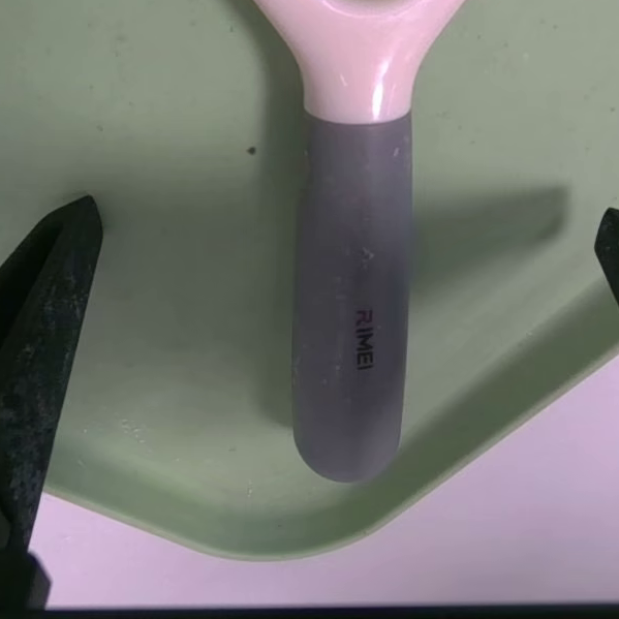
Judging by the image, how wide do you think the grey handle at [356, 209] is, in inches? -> 0.8in
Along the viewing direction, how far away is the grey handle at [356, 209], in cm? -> 10.5cm
